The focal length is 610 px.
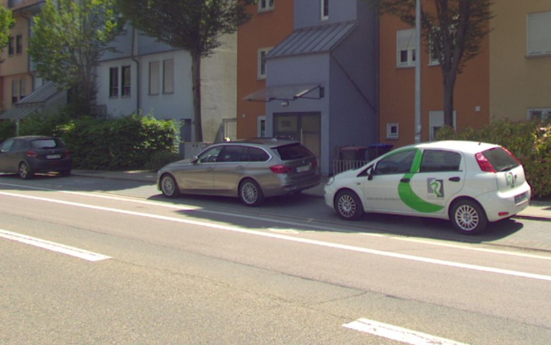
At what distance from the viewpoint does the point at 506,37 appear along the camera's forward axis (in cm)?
1772

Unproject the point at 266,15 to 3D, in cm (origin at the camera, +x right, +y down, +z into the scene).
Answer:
(-34, -620, 2467)

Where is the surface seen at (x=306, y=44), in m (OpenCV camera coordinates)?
(1.04, -4.24, 20.72)

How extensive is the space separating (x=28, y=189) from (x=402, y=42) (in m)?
12.9

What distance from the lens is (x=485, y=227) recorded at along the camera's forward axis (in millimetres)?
10240

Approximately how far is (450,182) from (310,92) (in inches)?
382

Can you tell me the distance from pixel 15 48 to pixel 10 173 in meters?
19.4

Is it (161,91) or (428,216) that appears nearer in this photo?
(428,216)

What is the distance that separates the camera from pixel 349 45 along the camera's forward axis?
19962 millimetres

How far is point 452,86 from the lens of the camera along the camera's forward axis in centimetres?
1618

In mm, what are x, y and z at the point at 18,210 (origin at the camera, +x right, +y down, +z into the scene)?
(-5122, 718, 12625)

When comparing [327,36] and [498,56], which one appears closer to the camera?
[498,56]

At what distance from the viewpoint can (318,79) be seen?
64.1 ft

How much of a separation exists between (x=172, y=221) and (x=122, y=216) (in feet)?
3.88

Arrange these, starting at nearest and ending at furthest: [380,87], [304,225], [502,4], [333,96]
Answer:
[304,225], [502,4], [333,96], [380,87]

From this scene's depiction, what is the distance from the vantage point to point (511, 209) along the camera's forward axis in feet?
33.4

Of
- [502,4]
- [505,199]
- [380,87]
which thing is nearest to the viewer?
[505,199]

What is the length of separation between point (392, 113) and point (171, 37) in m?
8.56

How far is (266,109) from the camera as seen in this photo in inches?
977

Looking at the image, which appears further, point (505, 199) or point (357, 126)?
point (357, 126)

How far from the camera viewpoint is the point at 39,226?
1008 cm

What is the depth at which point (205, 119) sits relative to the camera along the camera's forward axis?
1056 inches

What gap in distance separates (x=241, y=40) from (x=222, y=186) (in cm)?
1239
